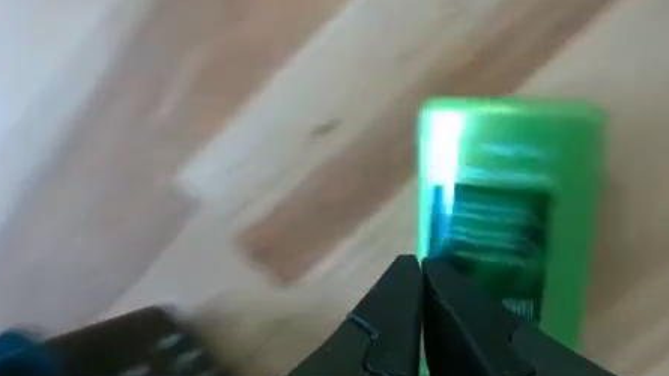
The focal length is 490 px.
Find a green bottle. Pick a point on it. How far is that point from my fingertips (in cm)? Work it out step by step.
Where the fingertips would meet: pixel (417, 285), depth ≈ 11.0 cm
Green bottle: pixel (511, 149), depth ≈ 9.9 cm
Ahead = object depth - fingertip depth = 9.9 - 11.0 = -1.1 cm
Right of the fingertips ≈ 1.8 cm
Down from the fingertips ≈ -2.9 cm
Distance = √(ahead² + right² + down²) = √((-1.1)² + 1.8² + (-2.9)²) = 3.6 cm
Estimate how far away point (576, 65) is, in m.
0.116
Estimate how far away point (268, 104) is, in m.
0.128
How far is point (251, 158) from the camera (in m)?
0.132
